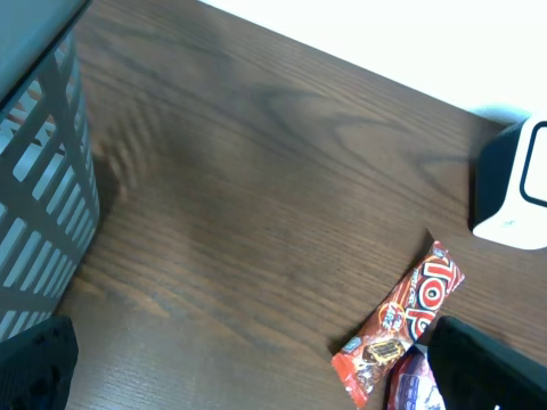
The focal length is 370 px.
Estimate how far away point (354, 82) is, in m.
0.450
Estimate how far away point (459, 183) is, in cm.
43.3
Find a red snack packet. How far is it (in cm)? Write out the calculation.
Position in the image: (398, 322)
Endpoints: (345, 385), (448, 257)
Apparent span = sqrt((448 - 345)**2 + (385 - 257)**2) = 164 px
Physical span ~ 15.9 cm
Depth = focal length * physical span / apparent span = 370 * 15.9 / 164 = 35.9 cm
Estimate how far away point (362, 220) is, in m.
0.392
